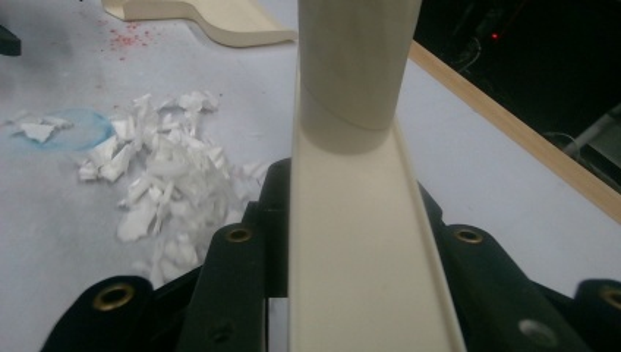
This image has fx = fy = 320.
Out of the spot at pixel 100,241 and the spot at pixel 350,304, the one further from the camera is the spot at pixel 100,241.
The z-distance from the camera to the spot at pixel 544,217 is 28.1 centimeters.
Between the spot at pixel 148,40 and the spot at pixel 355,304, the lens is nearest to the spot at pixel 355,304.
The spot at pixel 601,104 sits 125.4 centimeters from the camera.
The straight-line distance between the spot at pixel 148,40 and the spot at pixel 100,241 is 22.7 centimeters.
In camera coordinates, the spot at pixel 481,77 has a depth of 172.9 centimeters.
